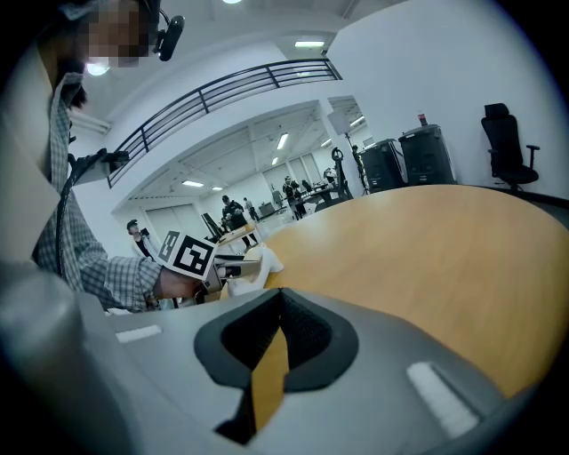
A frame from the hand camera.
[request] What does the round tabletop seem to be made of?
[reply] Wood or wood-look laminate
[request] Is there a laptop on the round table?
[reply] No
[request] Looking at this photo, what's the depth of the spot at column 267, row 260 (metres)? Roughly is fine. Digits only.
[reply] 0.3
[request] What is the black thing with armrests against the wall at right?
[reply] An office chair
